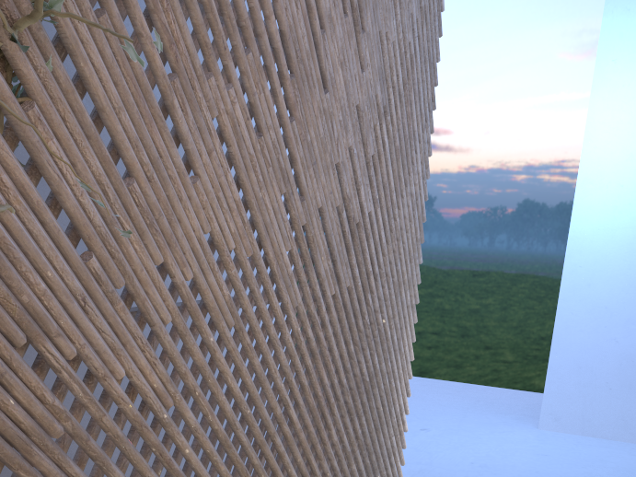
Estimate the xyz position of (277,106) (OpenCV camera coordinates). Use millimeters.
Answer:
(-122, -373, 2785)

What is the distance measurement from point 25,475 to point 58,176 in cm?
59

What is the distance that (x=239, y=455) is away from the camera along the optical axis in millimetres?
2655

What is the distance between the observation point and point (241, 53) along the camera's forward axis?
2.50m

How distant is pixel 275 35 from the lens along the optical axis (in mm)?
2728

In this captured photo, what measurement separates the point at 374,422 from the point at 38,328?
2759 millimetres

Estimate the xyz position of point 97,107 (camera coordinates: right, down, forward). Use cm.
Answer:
(-46, -24, 188)

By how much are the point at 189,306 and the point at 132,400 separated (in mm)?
318

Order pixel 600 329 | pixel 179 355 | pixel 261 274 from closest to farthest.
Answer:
pixel 179 355, pixel 261 274, pixel 600 329

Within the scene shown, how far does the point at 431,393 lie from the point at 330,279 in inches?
309

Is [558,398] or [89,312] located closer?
[89,312]

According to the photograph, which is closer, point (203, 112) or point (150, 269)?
point (150, 269)

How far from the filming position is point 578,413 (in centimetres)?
860

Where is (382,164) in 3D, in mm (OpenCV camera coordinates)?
(297, -307, 3918)

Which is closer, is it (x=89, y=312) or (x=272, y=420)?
(x=89, y=312)

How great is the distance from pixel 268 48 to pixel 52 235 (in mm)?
1172

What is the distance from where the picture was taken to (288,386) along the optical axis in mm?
2934

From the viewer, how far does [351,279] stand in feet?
11.6

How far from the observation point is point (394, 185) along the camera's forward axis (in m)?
4.19

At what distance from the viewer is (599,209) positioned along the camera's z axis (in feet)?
28.4

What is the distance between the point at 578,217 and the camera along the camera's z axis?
28.7 ft

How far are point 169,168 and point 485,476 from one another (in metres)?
5.38

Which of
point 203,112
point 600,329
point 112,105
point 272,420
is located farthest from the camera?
point 600,329
